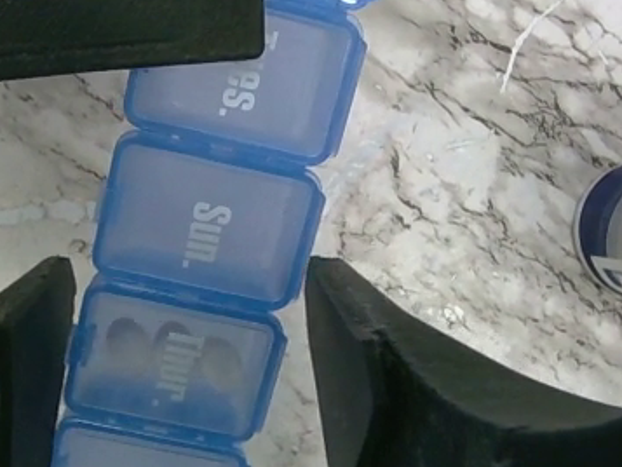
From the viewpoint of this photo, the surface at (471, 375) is 8.8 centimeters away.
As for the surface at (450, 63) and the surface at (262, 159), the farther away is the surface at (450, 63).
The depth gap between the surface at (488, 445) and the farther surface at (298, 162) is 7.0 centimeters.
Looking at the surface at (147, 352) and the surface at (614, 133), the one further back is the surface at (614, 133).
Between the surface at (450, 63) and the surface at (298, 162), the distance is 14.7 centimeters.
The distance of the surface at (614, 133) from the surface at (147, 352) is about 20.8 centimeters.
